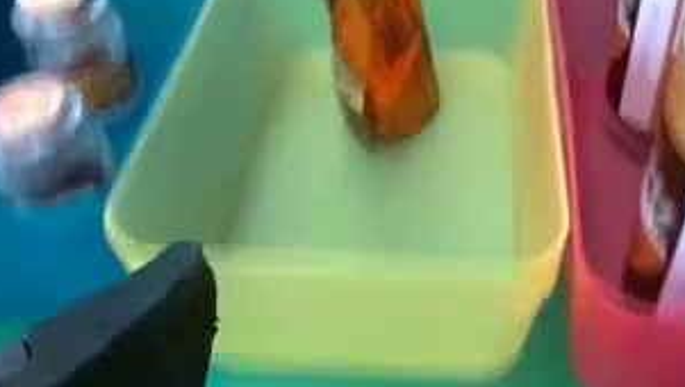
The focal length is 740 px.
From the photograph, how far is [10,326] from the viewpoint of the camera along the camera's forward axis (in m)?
0.279

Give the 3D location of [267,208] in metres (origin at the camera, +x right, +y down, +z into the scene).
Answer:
(-0.030, 0.006, 0.306)

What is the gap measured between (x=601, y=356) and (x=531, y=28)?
147mm

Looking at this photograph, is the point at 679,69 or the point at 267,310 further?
the point at 267,310

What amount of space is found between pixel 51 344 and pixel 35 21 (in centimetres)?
26.6

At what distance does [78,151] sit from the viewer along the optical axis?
0.923ft

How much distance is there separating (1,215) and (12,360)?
0.167 metres

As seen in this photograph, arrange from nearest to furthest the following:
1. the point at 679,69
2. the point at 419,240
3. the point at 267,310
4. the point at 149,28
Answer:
the point at 679,69, the point at 267,310, the point at 419,240, the point at 149,28

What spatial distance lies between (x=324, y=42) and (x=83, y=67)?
0.112 m

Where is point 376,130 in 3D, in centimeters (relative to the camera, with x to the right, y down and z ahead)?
(1.5, -2.7, 31.1)

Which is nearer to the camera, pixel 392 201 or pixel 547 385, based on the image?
pixel 547 385

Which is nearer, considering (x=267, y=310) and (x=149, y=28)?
(x=267, y=310)

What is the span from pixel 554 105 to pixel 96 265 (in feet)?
0.501

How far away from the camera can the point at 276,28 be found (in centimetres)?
35.6

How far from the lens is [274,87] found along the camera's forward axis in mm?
353

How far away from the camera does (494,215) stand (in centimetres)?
28.9

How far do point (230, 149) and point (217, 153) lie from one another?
13 mm

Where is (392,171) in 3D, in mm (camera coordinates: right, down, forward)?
(22, -9, 312)

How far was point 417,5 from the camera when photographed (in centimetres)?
30.3

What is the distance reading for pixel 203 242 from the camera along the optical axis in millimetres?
286

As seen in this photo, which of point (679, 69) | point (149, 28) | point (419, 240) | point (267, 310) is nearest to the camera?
point (679, 69)

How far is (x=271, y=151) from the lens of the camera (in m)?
0.327

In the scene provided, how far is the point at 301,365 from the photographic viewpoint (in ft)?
0.825
